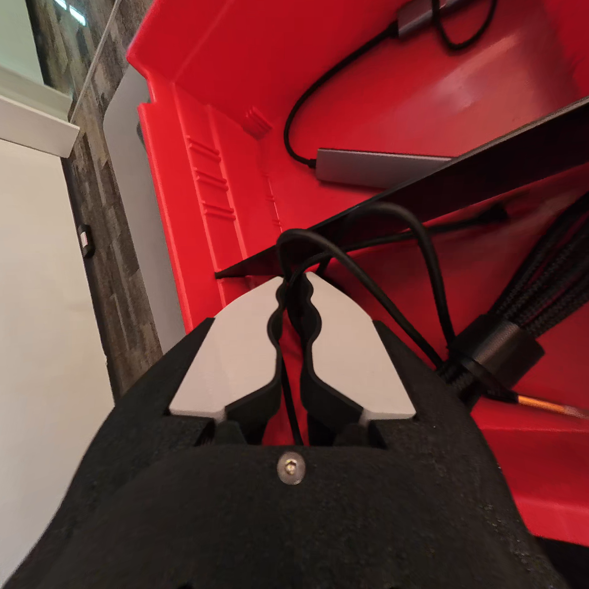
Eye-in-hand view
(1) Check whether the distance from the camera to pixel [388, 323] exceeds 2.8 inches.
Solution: yes
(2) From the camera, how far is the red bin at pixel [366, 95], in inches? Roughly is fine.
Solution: The camera is 7 inches from the red bin at pixel [366, 95].
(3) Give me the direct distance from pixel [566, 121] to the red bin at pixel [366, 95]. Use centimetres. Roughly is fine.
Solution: Best guess: 14 centimetres.
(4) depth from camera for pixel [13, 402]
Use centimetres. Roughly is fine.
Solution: It's roughly 165 centimetres from the lens.
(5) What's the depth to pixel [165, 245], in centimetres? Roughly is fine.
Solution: 32 centimetres from the camera.
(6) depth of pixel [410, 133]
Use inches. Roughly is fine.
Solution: Roughly 6 inches.
